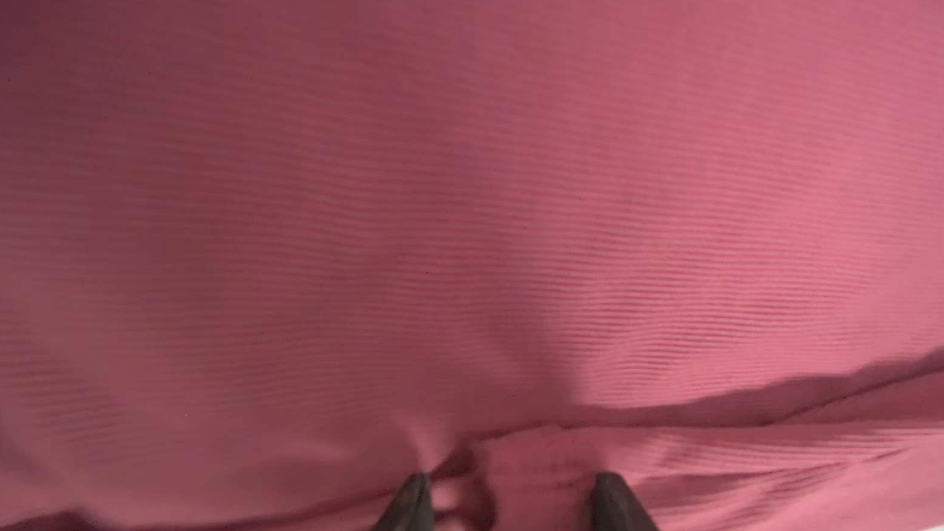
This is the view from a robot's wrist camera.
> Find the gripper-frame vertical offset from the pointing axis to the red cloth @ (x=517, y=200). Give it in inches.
2.5 inches up
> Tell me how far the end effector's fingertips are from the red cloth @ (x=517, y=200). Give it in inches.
2.5 inches
